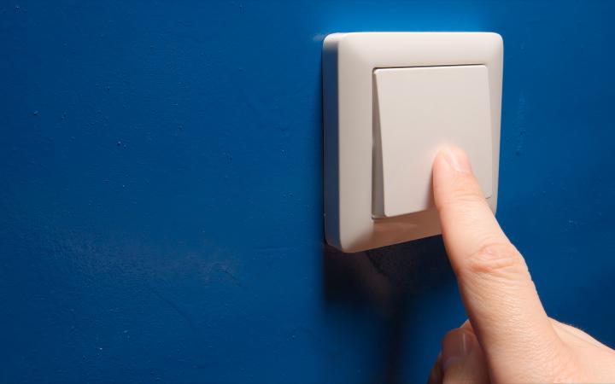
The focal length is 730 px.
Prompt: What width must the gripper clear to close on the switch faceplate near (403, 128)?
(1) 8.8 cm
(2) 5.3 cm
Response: 1

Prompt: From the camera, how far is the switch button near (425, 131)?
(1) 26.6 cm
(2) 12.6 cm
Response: 1

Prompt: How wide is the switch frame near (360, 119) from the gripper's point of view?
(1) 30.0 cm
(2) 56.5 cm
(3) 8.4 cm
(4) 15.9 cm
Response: 3

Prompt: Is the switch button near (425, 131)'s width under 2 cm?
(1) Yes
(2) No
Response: 2

